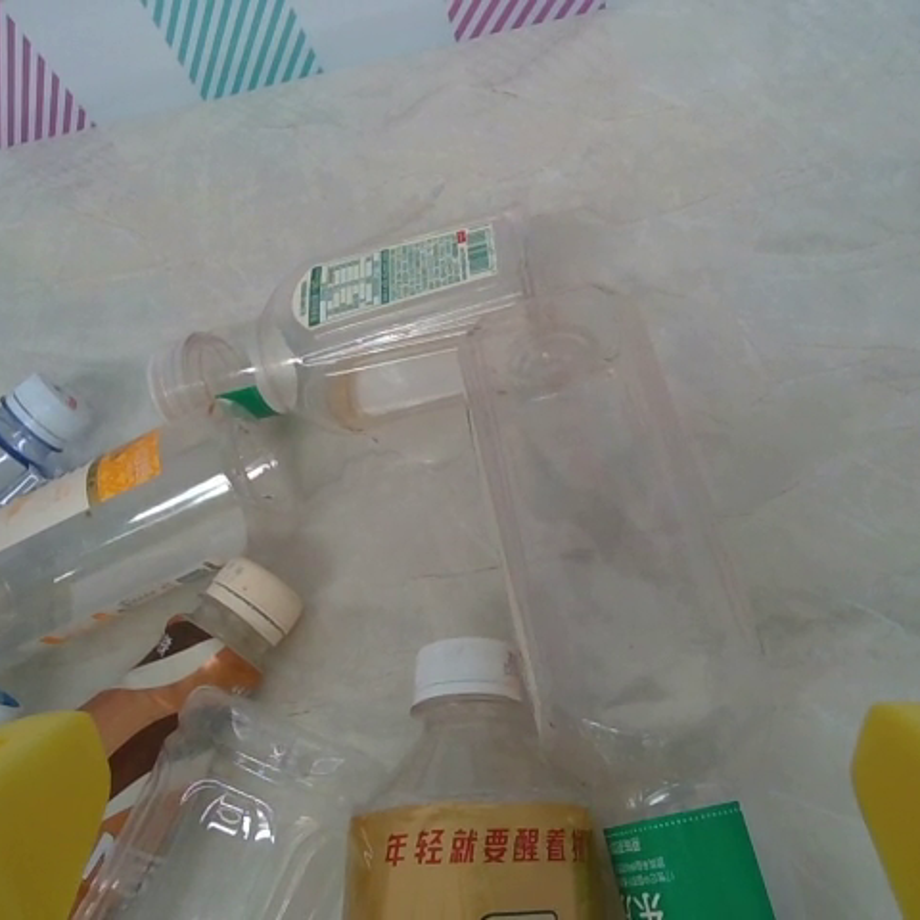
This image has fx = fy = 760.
On the wrist cam picture, the green label near 689,863 is away from where the fingers aim, vertically, by eight centimetres down.
The horizontal offset in the image from the tool tip to the green label near 689,863 is five centimetres right.
The green label near 689,863 has a depth from the camera of seventeen centimetres.
